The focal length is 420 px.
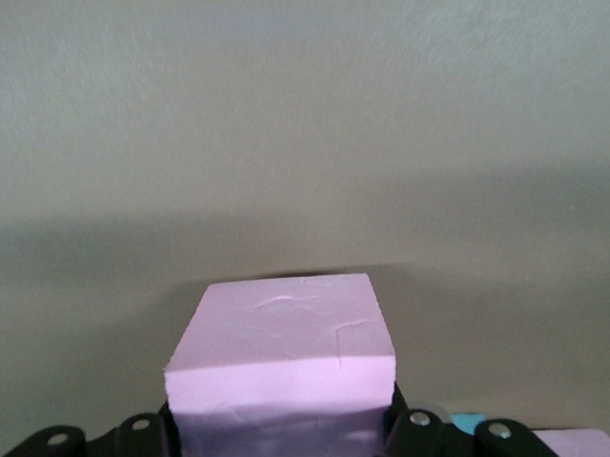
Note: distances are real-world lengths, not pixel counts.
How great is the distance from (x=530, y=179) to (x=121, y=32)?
191mm

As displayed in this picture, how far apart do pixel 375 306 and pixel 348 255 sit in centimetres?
5.7

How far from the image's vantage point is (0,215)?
0.197 metres

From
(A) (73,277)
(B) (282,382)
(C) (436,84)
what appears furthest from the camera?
(A) (73,277)

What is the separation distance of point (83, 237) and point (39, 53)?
81 mm

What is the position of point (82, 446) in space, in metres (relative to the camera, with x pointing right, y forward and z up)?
(-0.056, 0.108, -0.055)

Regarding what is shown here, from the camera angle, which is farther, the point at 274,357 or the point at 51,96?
the point at 51,96

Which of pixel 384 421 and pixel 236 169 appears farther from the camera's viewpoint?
pixel 236 169

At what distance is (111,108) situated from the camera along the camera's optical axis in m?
0.185

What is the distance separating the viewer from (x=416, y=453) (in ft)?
0.315

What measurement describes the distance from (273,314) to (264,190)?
0.226 feet

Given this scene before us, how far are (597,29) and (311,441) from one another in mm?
198

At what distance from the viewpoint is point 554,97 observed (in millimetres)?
179

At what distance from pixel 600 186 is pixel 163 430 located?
20.3 cm

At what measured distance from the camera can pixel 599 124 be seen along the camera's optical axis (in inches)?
7.15

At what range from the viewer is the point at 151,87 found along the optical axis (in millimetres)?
182

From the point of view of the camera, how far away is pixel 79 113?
18.5 centimetres

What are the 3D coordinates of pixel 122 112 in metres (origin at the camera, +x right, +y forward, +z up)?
(-0.080, 0.185, 0.051)

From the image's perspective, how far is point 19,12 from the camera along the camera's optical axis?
0.176 m

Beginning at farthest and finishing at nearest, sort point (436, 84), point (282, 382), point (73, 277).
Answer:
point (73, 277) > point (436, 84) > point (282, 382)

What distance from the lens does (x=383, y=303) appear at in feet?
0.665

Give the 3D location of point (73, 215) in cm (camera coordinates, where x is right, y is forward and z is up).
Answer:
(-10.6, 19.6, 0.6)

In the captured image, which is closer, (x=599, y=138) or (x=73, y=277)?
(x=599, y=138)
